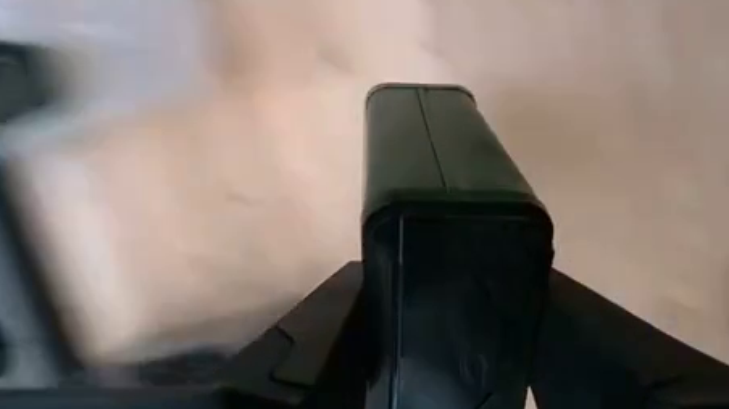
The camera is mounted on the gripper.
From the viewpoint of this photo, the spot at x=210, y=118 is 300mm away.
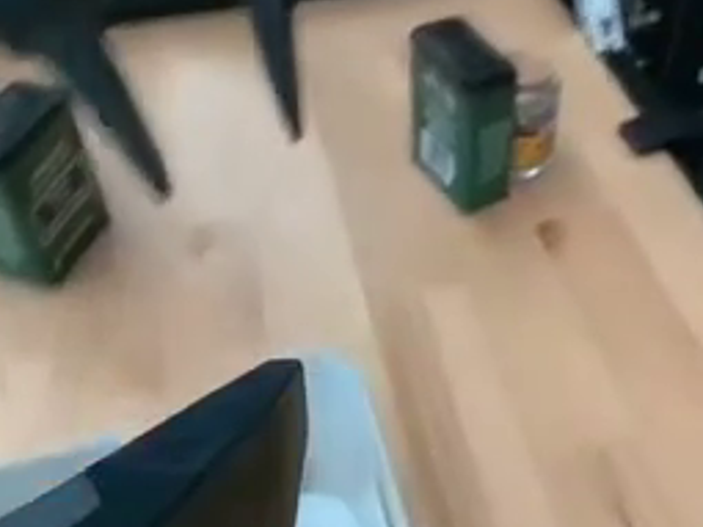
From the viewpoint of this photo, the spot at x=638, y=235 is 441mm away.
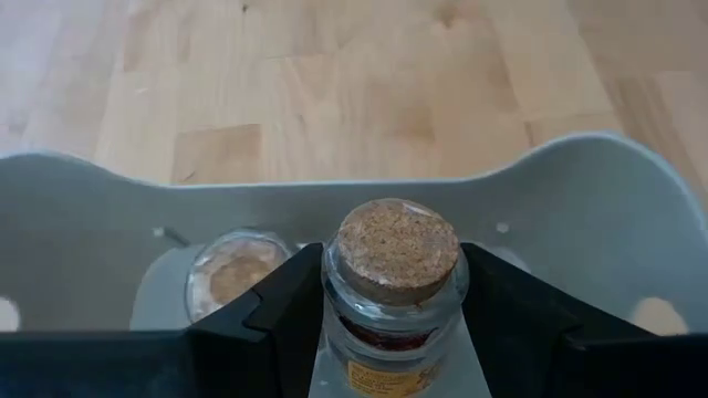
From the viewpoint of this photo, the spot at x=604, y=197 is 102mm away.
